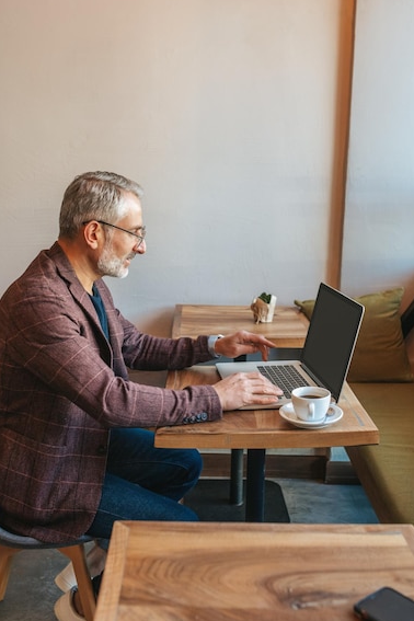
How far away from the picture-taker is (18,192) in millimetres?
2629

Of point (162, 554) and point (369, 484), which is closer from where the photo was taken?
point (162, 554)

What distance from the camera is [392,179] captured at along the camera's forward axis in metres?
2.58

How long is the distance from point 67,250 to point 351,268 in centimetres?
139

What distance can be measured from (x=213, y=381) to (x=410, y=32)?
1652 millimetres

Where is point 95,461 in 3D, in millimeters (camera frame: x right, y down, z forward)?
(-278, 378, 1560)

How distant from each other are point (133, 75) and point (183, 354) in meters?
1.27

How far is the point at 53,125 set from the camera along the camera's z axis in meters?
2.57

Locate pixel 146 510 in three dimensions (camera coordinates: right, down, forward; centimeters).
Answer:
(-16, 51, 159)

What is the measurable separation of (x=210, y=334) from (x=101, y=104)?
1.08 m

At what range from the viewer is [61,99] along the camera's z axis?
255 centimetres

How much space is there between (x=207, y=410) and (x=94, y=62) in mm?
1682

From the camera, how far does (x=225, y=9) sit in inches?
97.3

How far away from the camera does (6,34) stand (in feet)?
8.22

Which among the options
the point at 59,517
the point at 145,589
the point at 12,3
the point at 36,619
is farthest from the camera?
the point at 12,3

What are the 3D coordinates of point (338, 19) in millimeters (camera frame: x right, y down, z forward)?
(523, -1154, 2487)

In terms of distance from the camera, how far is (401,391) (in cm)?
254

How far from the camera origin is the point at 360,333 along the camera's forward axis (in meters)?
2.61

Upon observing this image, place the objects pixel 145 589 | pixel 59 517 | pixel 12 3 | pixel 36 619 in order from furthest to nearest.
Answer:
pixel 12 3 → pixel 36 619 → pixel 59 517 → pixel 145 589

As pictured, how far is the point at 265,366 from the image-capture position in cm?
186

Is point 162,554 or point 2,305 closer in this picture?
point 162,554

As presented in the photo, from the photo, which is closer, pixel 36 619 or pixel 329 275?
pixel 36 619

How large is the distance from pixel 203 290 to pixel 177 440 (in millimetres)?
1366
